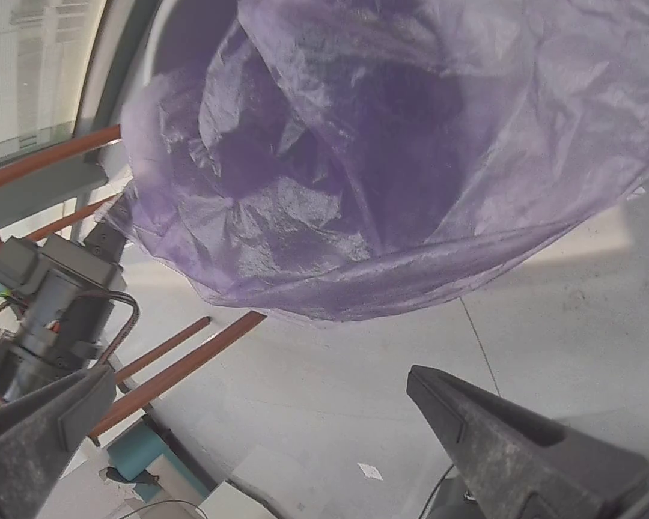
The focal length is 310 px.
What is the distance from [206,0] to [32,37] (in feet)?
1.817

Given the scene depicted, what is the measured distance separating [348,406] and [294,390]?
157 mm

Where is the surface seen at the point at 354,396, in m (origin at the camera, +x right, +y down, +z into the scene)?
(0.066, 0.278, 0.627)

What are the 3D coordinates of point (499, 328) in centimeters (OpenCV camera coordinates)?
(23.2, 9.3, 39.7)

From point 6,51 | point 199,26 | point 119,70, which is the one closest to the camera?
point 199,26

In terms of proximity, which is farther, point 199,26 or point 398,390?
point 398,390

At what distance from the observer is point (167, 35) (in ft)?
0.488

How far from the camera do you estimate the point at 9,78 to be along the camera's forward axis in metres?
0.363

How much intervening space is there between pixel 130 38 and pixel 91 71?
14.1 centimetres

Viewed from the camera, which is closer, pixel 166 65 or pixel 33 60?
pixel 166 65

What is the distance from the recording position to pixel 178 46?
162 millimetres

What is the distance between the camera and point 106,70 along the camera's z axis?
473 millimetres

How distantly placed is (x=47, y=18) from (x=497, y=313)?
0.867 meters

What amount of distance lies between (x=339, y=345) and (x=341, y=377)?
0.088 meters

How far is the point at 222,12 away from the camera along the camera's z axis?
15.6cm

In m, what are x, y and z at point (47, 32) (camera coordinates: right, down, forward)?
(-0.502, -0.421, 0.342)

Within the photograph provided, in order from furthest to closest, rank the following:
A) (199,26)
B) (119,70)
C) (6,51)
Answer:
(119,70)
(6,51)
(199,26)

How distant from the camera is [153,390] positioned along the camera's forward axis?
1.325 feet

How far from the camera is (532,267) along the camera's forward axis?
0.341 meters

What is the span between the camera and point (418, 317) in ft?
1.506

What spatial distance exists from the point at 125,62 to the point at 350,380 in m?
0.801

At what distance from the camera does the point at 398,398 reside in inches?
22.13

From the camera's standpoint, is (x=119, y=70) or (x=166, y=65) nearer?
(x=166, y=65)
